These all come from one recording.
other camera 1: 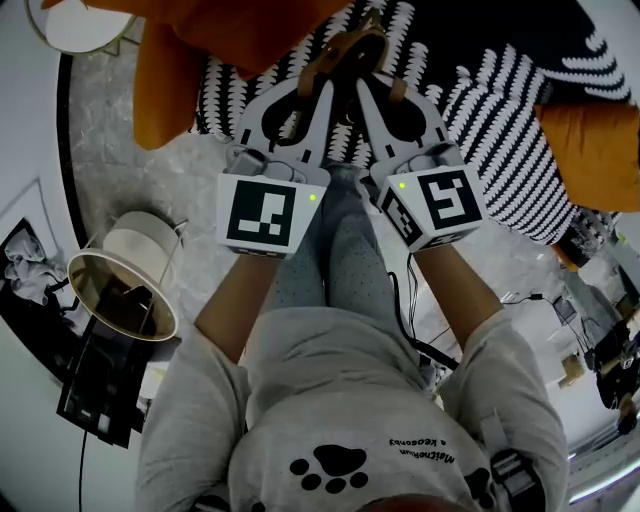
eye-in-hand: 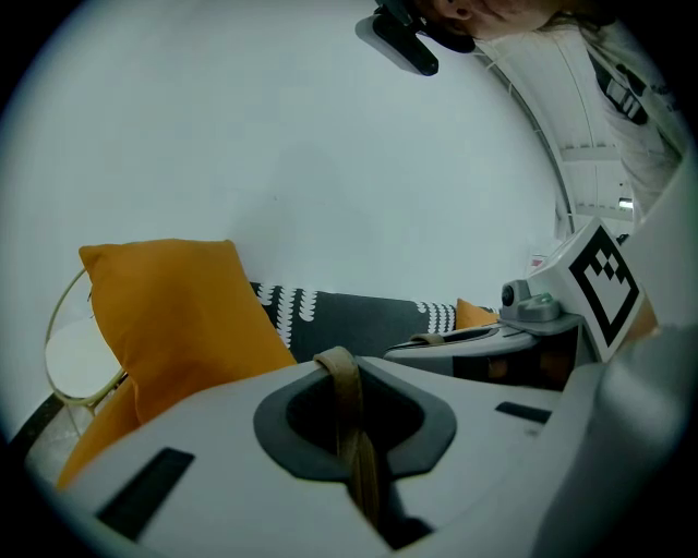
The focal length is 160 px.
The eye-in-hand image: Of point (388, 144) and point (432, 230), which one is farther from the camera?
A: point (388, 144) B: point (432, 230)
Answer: B
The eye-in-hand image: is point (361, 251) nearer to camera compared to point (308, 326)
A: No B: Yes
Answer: A
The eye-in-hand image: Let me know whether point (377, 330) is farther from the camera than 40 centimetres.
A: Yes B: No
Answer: A
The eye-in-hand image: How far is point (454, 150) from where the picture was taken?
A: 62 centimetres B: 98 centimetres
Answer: A
